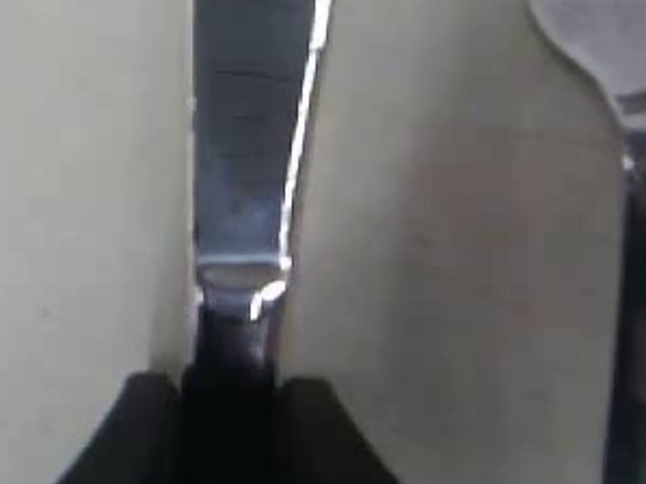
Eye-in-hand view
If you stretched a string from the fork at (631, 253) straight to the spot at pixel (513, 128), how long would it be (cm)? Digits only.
1.8
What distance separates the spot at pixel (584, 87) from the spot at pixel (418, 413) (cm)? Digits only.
4.1
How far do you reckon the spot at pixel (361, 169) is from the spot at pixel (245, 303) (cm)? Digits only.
2.1
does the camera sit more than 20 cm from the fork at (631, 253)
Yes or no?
no
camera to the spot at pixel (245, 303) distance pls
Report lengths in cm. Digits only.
11.3
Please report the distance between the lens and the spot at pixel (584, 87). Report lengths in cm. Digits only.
11.6
